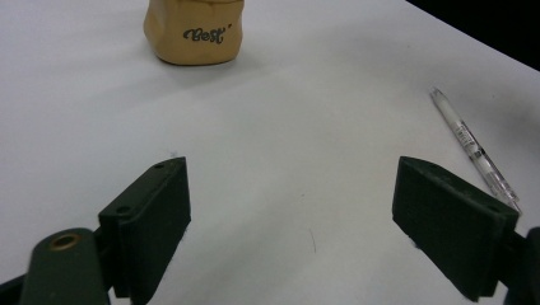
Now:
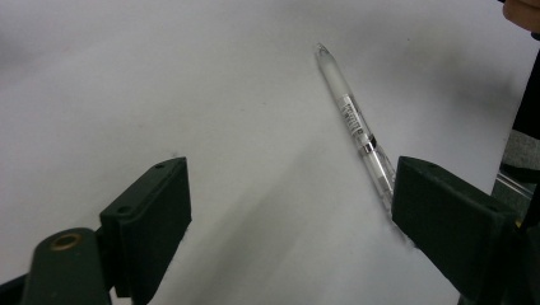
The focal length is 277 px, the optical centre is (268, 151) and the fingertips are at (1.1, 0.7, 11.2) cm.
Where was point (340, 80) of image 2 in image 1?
[453, 112]
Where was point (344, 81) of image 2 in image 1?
[456, 113]
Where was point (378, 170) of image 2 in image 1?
[487, 169]
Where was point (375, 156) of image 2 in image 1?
[483, 160]
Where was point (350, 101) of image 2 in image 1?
[462, 124]
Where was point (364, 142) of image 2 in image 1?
[475, 150]
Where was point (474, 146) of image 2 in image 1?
out of view
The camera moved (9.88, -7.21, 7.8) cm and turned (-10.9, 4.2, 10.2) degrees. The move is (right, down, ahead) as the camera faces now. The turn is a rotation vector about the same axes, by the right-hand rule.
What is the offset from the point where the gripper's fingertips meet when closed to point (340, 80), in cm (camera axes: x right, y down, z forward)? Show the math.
In image 1: (453, 112)
Lens distortion: small
With the camera's turn undone = (453, 112) rotated by (10.9, -4.2, -10.2) degrees = (420, 28)
Disparity in x = 420 - 340 = 80 px
Pixels from centre = 420 - 268 = 152 px
Depth = (focal length × move right - pixels from centre × move ahead) / disparity = (277 × 9.88 - 152 × 7.8) / 80 = (2736.76 - 1185.6) / 80 = 1551.16 / 80 = 19.4 cm
Right of the camera = (x - centre x) × depth / focal length = (340 - 268) × 19.4 / 277 = 5.0 cm
Down from the camera = (y - centre y) × depth / focal length = (80 - 151) × 19.4 / 277 = -5.0 cm
From the fingertips = (right, down, depth) - fingertips = (5.0, -5.0, 19.4) - (1.1, 0.7, 11.2) = (3.9, -5.7, 8.2) cm
If I closed now, would that point be between the fingertips? no
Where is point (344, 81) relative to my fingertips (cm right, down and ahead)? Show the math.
In image 1: (456, 113)
Lens distortion: small
With the camera's turn undone = (456, 113) rotated by (10.9, -4.2, -10.2) degrees = (423, 28)
Disparity in x = 423 - 344 = 79 px
Pixels from centre = 423 - 268 = 155 px
Depth = (focal length × move right - pixels from centre × move ahead) / disparity = (277 × 9.88 - 155 × 7.8) / 79 = (2736.76 - 1209) / 79 = 1527.76 / 79 = 19.3 cm
Right of the camera = (x - centre x) × depth / focal length = (344 - 268) × 19.3 / 277 = 5.3 cm
Down from the camera = (y - centre y) × depth / focal length = (81 - 151) × 19.3 / 277 = -4.9 cm
From the fingertips = (right, down, depth) - fingertips = (5.3, -4.9, 19.3) - (1.1, 0.7, 11.2) = (4.2, -5.6, 8.1) cm
If I closed now, would that point be between the fingertips? no
